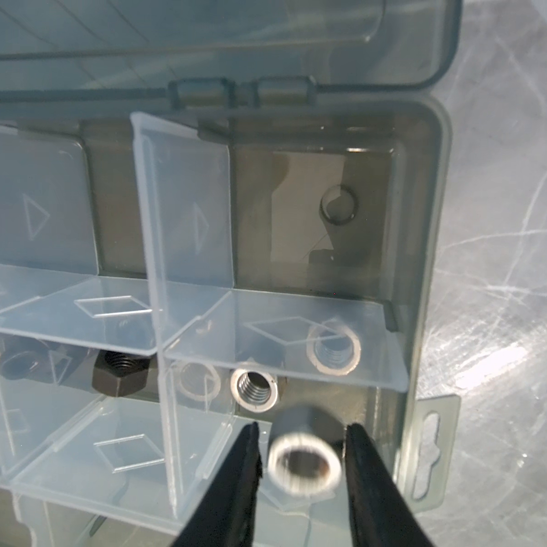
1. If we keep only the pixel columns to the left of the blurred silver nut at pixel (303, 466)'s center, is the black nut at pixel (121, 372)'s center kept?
Yes.
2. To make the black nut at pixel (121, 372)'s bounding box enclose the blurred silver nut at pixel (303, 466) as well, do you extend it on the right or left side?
Right.
